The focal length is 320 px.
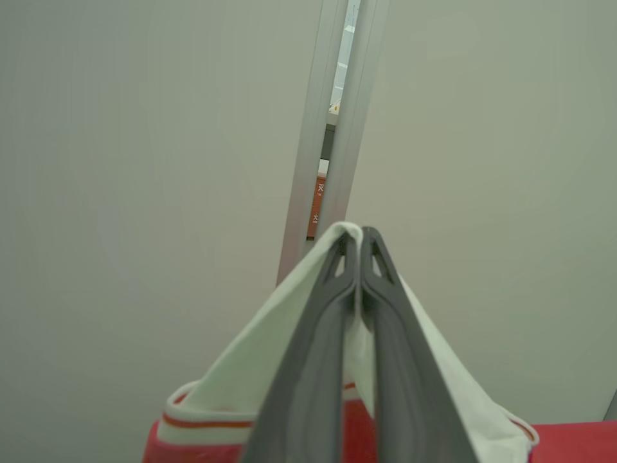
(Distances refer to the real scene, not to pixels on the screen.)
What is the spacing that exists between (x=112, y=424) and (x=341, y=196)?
46.0 centimetres

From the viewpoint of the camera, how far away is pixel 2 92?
1.119ft

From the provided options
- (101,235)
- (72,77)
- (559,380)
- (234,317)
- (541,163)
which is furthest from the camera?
(559,380)

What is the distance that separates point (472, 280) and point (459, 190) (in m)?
0.171

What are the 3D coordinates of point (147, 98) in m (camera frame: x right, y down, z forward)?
(-0.182, -0.152, 0.369)

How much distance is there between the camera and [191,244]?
1.387 feet

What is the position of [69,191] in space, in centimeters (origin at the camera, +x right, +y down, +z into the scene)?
(-27.2, -4.5, 37.9)

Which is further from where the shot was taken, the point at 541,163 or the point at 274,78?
the point at 541,163

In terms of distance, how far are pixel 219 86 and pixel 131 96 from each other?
0.317 feet

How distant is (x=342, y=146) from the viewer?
0.429 meters

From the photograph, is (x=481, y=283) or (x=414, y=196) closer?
(x=414, y=196)

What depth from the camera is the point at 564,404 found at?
27.72 inches

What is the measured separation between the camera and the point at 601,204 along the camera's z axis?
56.0cm

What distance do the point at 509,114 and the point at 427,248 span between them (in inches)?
10.11

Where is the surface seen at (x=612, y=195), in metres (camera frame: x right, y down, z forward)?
(0.626, -0.074, 0.560)

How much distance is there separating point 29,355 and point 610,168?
3.278 ft

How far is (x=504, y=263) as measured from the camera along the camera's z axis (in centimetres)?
53.9

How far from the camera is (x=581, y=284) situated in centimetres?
60.4

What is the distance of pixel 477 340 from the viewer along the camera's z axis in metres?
0.574

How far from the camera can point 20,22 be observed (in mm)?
327

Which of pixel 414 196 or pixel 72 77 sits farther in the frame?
pixel 414 196

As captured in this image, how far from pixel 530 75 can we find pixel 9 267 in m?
0.770

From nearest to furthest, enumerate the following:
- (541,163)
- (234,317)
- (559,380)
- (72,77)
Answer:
1. (72,77)
2. (234,317)
3. (541,163)
4. (559,380)
